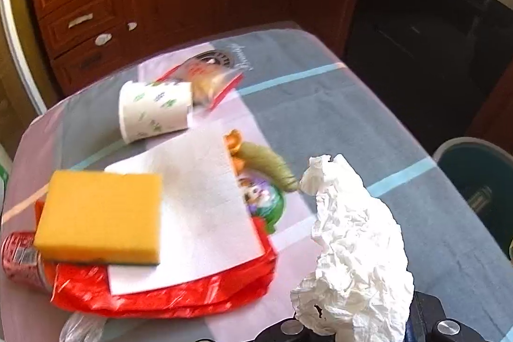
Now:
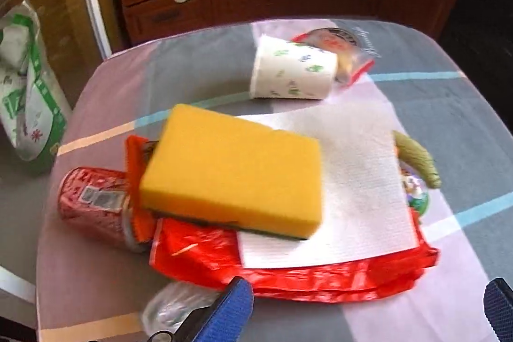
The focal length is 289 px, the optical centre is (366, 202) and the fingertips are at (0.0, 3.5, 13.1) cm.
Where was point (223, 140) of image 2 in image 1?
[87, 193]
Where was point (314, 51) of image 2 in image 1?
[170, 87]
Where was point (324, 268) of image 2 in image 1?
[181, 287]
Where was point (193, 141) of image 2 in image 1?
[66, 199]
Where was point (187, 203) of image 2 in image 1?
[64, 250]
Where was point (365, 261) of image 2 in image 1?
[217, 275]
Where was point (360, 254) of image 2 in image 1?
[210, 269]
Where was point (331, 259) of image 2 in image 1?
[185, 277]
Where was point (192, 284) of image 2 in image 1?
[85, 313]
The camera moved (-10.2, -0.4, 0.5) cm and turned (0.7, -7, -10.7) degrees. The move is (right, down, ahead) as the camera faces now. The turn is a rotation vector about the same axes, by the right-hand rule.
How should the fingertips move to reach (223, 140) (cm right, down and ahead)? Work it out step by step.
In image 1: (87, 193)
Lens distortion: too large to triangulate
Estimated depth ~ 15.6 cm
Right of the camera ~ -8.6 cm
Down from the camera ~ -3.7 cm
Offset = (right, down, depth) - fingertips = (-8.6, -3.7, 15.6) - (0.0, 3.5, 13.1) = (-8.6, -7.2, 2.5) cm
Between the fingers? no
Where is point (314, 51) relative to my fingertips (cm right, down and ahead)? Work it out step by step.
In image 1: (170, 87)
Lens distortion: too large to triangulate
Estimated depth ~ 25.8 cm
Right of the camera ~ -5.1 cm
Down from the camera ~ -15.0 cm
Offset = (right, down, depth) - fingertips = (-5.1, -15.0, 25.8) - (0.0, 3.5, 13.1) = (-5.1, -18.5, 12.7) cm
Between the fingers? no
